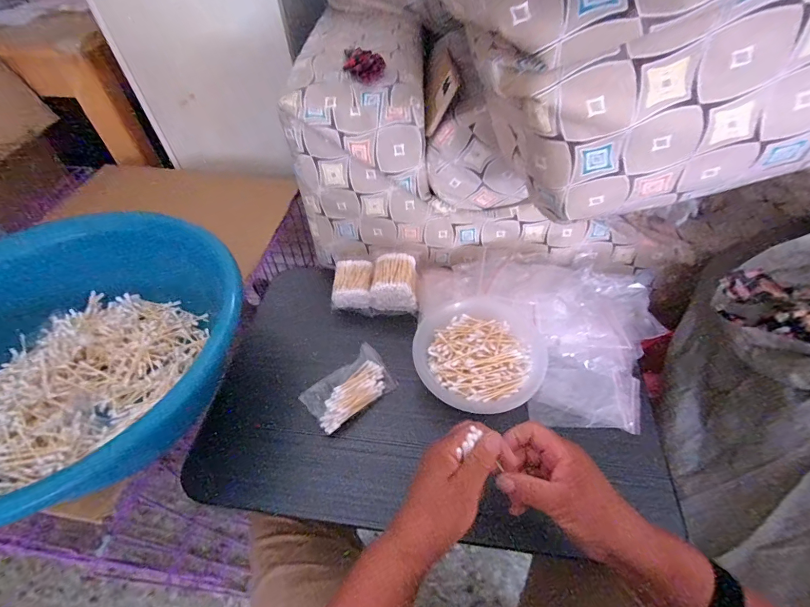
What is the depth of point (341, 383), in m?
0.51
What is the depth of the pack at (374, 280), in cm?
61.9
